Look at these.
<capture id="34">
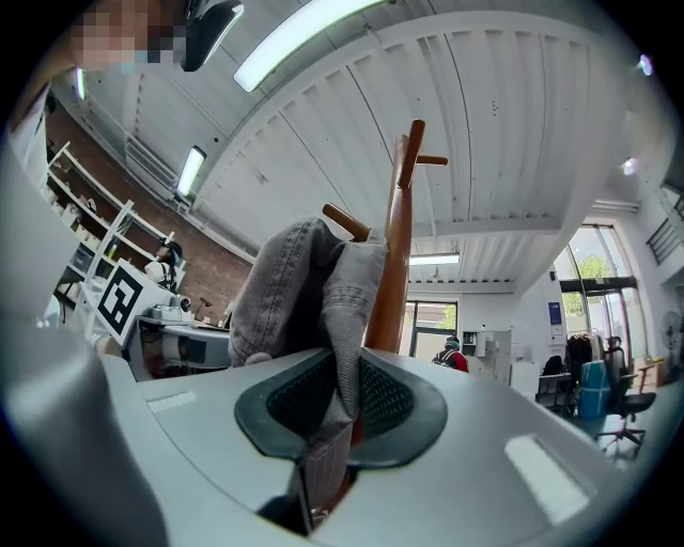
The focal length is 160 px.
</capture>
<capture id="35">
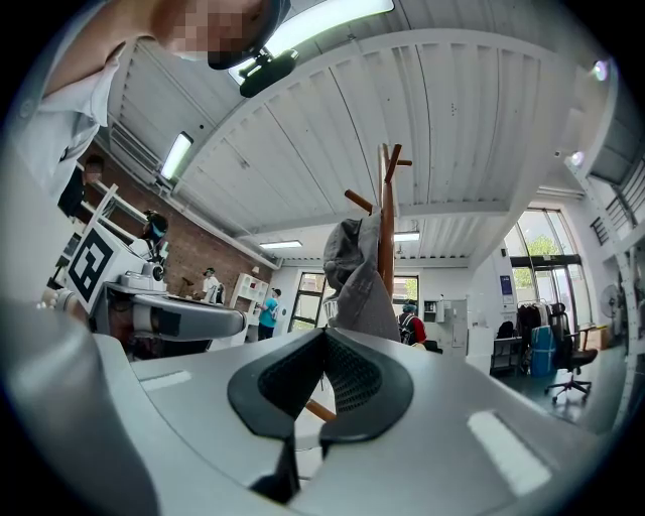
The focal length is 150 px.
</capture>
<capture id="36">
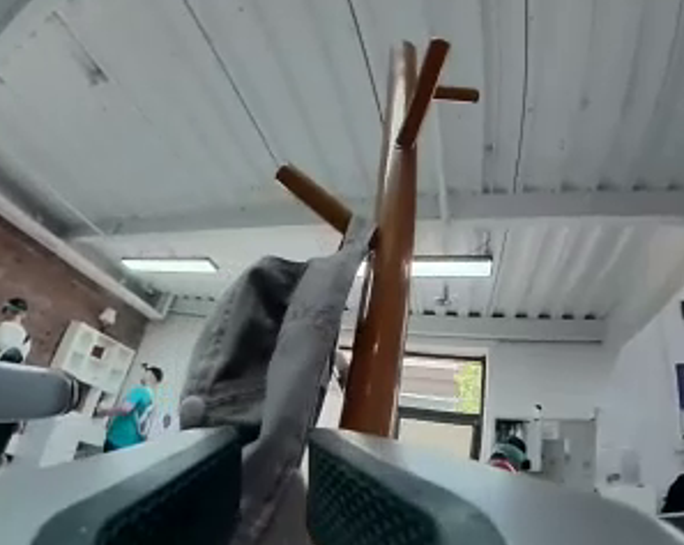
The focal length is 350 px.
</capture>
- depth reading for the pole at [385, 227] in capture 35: 0.29 metres
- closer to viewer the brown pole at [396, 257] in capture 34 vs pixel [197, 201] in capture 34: the brown pole at [396, 257] in capture 34
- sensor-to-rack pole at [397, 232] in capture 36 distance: 0.25 metres
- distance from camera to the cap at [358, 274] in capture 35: 0.19 metres
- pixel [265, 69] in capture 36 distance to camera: 1.65 metres
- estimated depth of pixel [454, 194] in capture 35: 1.64 metres
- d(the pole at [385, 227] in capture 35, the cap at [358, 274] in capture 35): 0.15 metres
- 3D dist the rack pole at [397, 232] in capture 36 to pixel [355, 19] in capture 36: 1.59 metres
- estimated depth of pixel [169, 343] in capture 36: 4.23 metres
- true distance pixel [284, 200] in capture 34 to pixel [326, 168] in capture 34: 0.94 metres
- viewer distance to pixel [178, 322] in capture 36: 4.34 metres
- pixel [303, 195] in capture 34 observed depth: 2.08 metres
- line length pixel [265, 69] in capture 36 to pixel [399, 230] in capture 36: 1.80 metres
